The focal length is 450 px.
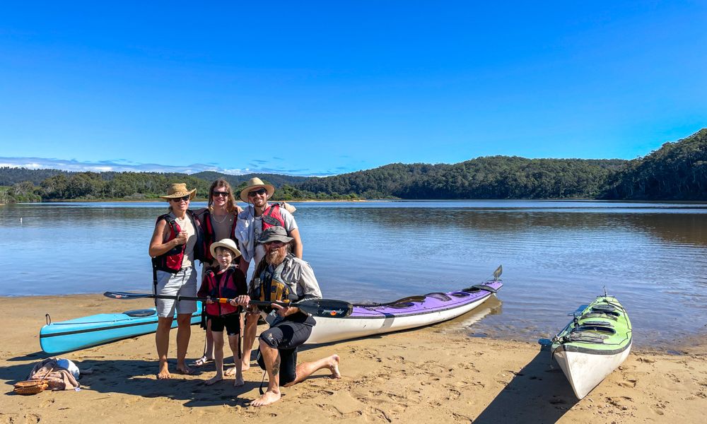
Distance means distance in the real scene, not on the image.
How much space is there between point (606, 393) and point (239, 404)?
136 inches

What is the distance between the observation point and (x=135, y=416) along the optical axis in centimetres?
367

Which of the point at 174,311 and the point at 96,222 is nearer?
the point at 174,311

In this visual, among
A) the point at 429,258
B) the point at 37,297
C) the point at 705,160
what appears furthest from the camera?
the point at 705,160

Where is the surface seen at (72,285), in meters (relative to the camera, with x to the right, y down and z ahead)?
(-6.53, 1.72, 10.37)

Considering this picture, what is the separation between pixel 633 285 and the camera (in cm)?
1036

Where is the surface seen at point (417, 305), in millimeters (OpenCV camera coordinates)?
(1003, 1469, 6996)

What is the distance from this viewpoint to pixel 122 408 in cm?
381

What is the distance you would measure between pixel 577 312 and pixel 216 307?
15.3 feet

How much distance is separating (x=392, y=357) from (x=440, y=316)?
6.78 ft

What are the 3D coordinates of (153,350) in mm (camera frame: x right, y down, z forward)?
(-2474, 1706, 5508)

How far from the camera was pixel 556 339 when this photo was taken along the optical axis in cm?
419

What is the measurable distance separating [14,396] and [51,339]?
3.64 ft

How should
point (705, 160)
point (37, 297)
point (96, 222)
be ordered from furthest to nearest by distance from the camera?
point (705, 160) > point (96, 222) > point (37, 297)

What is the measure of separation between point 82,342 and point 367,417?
3700 mm

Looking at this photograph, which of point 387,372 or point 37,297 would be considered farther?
point 37,297

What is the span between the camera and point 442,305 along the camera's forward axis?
7.36m

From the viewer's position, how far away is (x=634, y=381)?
15.1 feet

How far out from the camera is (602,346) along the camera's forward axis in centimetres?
426

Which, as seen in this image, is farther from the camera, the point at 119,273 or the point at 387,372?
the point at 119,273

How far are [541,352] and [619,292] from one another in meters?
5.38

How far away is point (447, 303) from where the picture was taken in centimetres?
751

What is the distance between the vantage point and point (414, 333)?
675 centimetres
